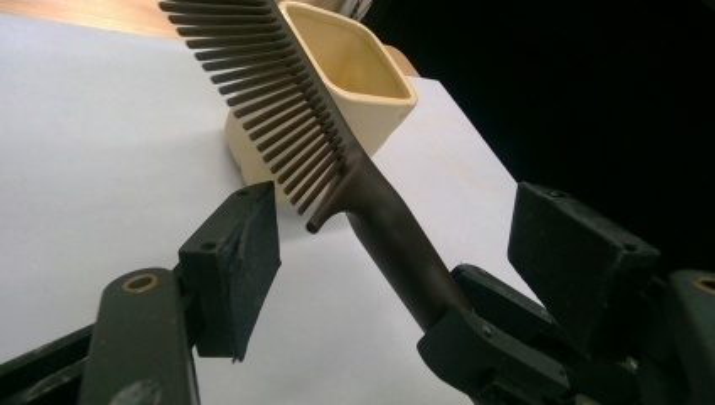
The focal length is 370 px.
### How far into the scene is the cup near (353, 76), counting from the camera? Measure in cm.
27.1 centimeters

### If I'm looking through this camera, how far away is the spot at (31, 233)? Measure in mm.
176 millimeters

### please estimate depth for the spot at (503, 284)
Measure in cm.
13.6 centimeters

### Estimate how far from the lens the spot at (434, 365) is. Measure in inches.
4.4 inches

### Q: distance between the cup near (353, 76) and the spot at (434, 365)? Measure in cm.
21.5 centimeters

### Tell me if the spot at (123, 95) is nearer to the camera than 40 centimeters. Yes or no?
yes

